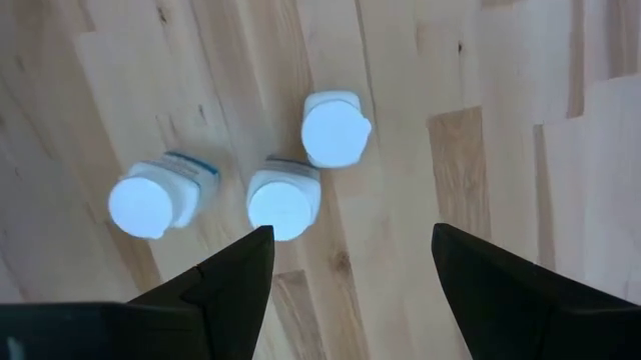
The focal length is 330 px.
To narrow the gripper's gap from the white bottle seen at x=165, y=189, is a move to the left or to the right needed?
Answer: left
Considering only straight-line distance, is the white cap seen at x=278, y=206 more than 0.2 m from the gripper's fingertips?
Answer: no
